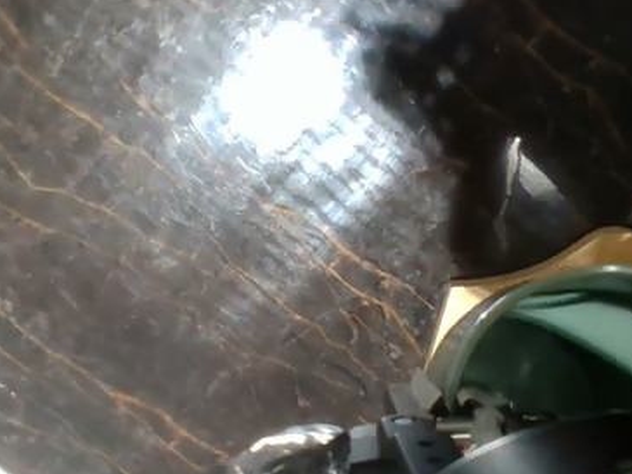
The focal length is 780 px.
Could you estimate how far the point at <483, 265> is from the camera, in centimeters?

The point at <483, 265> sits about 40.5 cm away.

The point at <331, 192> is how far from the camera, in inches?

The camera is 15.7 in from the point at <331, 192>.

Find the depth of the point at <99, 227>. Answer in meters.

It's 0.415 m away.

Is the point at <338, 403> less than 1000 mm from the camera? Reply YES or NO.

YES

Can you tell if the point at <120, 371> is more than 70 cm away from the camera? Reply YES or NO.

NO

